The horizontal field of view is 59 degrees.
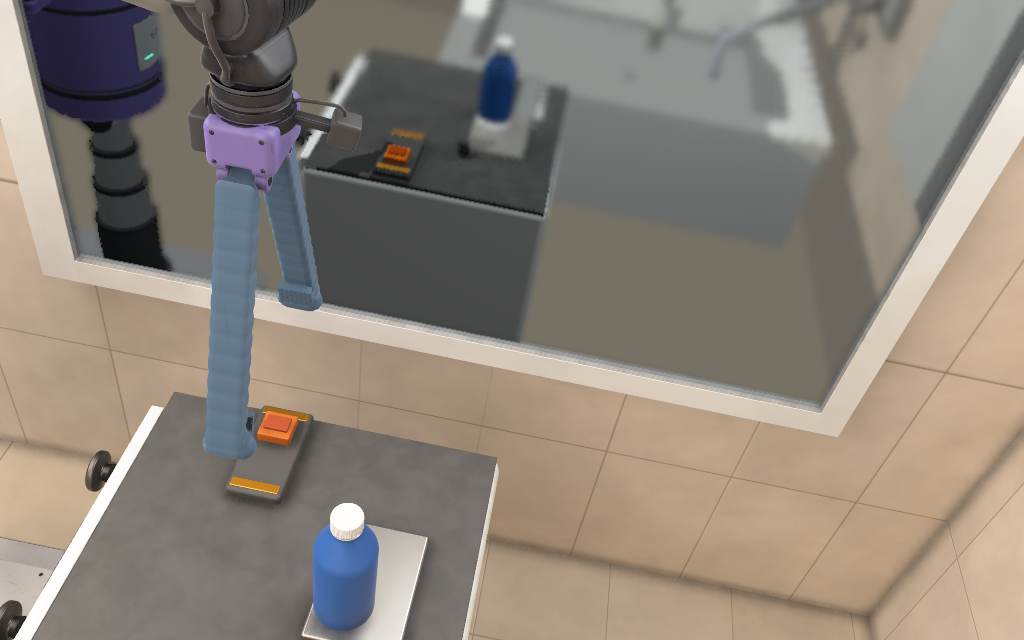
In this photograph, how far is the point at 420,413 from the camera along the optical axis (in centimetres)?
212.6

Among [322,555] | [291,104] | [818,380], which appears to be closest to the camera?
[291,104]

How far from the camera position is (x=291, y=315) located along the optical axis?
6.154 feet

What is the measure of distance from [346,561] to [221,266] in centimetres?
53.0

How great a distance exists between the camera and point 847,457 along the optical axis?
2.024m

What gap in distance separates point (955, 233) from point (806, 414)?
0.500m

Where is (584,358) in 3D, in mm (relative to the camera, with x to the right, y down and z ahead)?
(150, 80, 1860)

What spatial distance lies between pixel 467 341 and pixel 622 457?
52.9 centimetres

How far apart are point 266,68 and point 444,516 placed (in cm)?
91.3

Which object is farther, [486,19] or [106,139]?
[106,139]

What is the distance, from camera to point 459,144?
1.559 m

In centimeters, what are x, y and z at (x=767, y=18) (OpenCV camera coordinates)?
(38.0, -44.9, 134.0)

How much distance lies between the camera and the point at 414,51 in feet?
4.772

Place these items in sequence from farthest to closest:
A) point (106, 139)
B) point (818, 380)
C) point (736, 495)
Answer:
1. point (736, 495)
2. point (818, 380)
3. point (106, 139)

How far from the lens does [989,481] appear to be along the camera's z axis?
198.3 cm

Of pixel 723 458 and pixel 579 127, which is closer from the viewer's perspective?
pixel 579 127

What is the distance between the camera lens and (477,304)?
180.1 cm

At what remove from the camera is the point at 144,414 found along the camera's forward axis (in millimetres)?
2276

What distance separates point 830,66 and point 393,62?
0.688m

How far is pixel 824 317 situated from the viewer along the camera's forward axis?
1701mm

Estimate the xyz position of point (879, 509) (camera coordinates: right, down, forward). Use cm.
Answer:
(86.9, 44.8, 212.8)

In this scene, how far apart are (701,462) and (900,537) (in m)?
0.544
